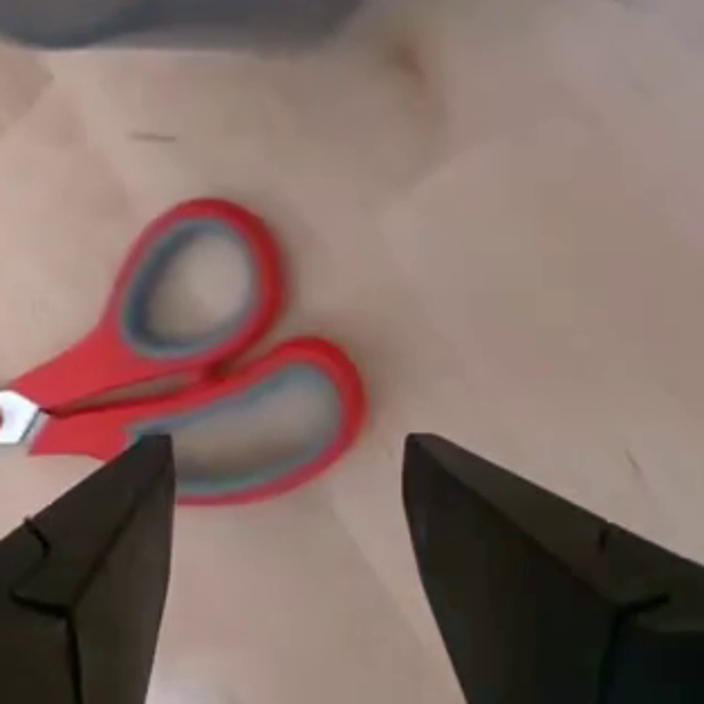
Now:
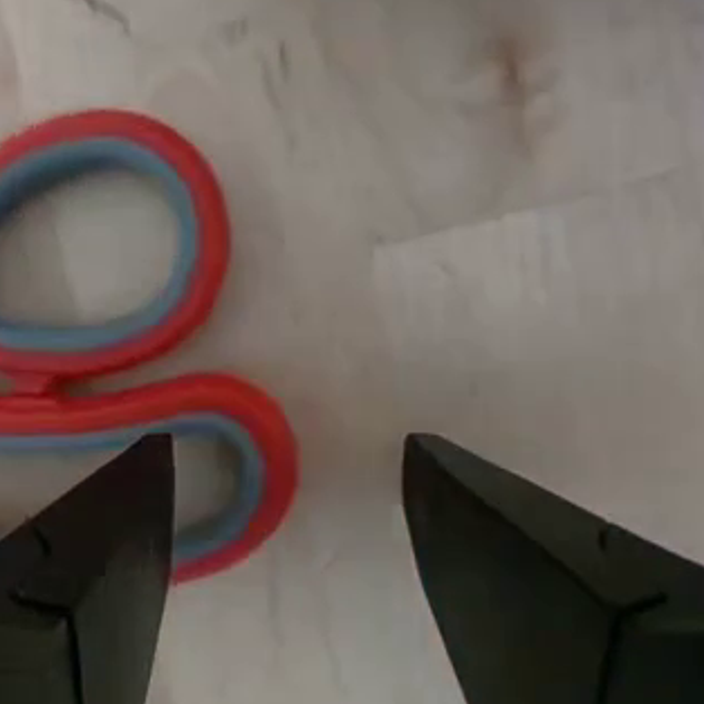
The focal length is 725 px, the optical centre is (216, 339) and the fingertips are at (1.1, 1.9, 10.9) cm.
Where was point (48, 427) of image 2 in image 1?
[216, 394]
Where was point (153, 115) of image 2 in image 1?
[208, 194]
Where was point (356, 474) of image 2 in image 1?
[415, 371]
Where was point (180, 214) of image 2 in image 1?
[240, 247]
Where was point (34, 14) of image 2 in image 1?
[125, 156]
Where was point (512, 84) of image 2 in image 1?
[413, 75]
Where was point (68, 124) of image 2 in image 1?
[165, 218]
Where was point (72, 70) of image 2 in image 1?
[156, 181]
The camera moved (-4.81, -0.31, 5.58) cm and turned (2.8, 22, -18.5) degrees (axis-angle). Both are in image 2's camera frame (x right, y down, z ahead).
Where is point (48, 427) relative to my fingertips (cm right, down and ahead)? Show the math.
Match in image 1: (216, 394)
Lens distortion: small
Without the rotation = (216, 394) rotated by (-2.8, -22, 18.5) degrees = (-98, 385)
Disparity in x = -98 - 48 = -146 px
Pixels from centre = -98 - 216 = -314 px
Depth = (focal length * move right - pixels from centre * move ahead) / disparity = (725 * (-4.81) - (-314) * 5.58) / (-146) = (-3487.25 - (-1752.12)) / (-146) = -1735.13 / (-146) = 11.9 cm
Right of the camera = (x - centre x) * depth / focal length = (48 - 216) * 11.9 / 725 = -2.8 cm
Down from the camera = (y - centre y) * depth / focal length = (427 - 339) * 11.9 / 725 = 1.4 cm
From the fingertips = (right, down, depth) - fingertips = (-2.8, 1.4, 11.9) - (1.1, 1.9, 10.9) = (-3.9, -0.5, 1.0) cm
If I closed now, would that point be between the fingertips? maybe
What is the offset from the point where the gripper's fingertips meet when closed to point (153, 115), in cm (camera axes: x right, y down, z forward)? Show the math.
Match in image 1: (208, 194)
Lens distortion: small
Without the rotation = (208, 194) rotated by (-2.8, -22, 18.5) degrees = (-34, 180)
Disparity in x = -34 - 153 = -187 px
Pixels from centre = -34 - 216 = -250 px
Depth = (focal length * move right - pixels from centre * move ahead) / disparity = (725 * (-4.81) - (-250) * 5.58) / (-187) = (-3487.25 - (-1395)) / (-187) = -2092.25 / (-187) = 11.2 cm
Right of the camera = (x - centre x) * depth / focal length = (153 - 216) * 11.2 / 725 = -1.0 cm
Down from the camera = (y - centre y) * depth / focal length = (115 - 339) * 11.2 / 725 = -3.5 cm
From the fingertips = (right, down, depth) - fingertips = (-1.0, -3.5, 11.2) - (1.1, 1.9, 10.9) = (-2.1, -5.4, 0.3) cm
If I closed now, would that point be between the fingertips? no
